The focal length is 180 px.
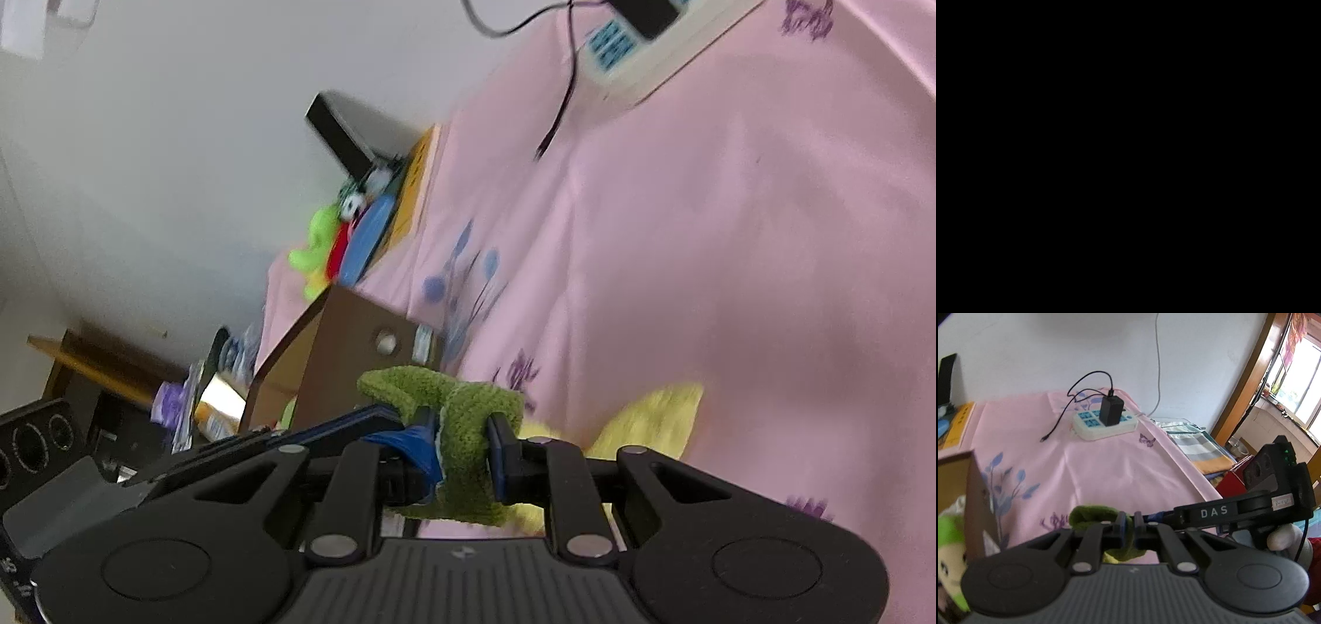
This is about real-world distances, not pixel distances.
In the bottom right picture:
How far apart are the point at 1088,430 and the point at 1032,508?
219mm

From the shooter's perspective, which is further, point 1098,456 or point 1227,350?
point 1227,350

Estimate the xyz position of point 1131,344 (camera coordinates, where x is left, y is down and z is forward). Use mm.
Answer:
(17, -495, 565)

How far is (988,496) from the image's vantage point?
198 millimetres

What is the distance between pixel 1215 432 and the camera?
1.390 meters

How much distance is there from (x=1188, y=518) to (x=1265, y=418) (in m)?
2.536

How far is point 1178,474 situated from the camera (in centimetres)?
41.1

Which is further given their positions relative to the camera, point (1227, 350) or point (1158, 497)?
point (1227, 350)

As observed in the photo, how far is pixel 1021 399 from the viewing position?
1.522ft

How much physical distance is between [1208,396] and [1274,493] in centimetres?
112.1

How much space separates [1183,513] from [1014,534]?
239 millimetres

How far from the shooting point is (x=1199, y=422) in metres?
1.210

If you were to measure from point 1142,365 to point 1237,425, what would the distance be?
122.9 cm

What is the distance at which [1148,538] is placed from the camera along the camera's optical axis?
0.317 feet

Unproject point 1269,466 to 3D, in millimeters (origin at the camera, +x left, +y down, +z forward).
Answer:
(-130, -5, 138)

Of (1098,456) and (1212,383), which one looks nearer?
(1098,456)

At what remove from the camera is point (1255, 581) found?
0.045 metres

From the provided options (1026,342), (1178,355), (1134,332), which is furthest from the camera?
(1178,355)

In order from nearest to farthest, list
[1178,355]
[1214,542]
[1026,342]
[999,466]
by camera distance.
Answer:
[1214,542] < [999,466] < [1026,342] < [1178,355]

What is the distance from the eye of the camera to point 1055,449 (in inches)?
14.15

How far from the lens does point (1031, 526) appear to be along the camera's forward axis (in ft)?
0.748

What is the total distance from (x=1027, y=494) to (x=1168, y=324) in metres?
0.787

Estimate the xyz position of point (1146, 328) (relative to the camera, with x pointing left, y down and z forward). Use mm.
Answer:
(-45, -566, 530)
